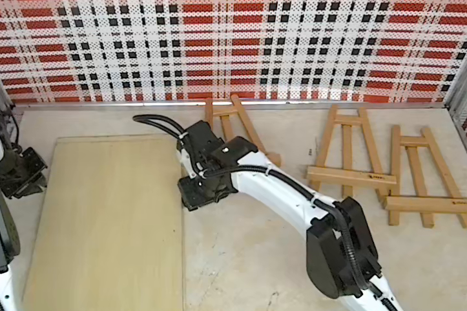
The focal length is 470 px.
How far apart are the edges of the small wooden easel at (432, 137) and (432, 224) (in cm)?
22.2
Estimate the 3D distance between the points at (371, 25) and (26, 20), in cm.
79.3
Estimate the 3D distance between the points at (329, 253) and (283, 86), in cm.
70.2
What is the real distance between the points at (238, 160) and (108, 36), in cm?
53.2
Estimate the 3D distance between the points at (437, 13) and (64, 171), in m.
0.929
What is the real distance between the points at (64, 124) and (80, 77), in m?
0.130
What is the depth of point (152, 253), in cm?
93.7
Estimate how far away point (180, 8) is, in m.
1.066
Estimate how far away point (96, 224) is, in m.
0.992
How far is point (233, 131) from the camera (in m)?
1.170
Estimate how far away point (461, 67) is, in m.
1.183
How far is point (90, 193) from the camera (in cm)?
104.1
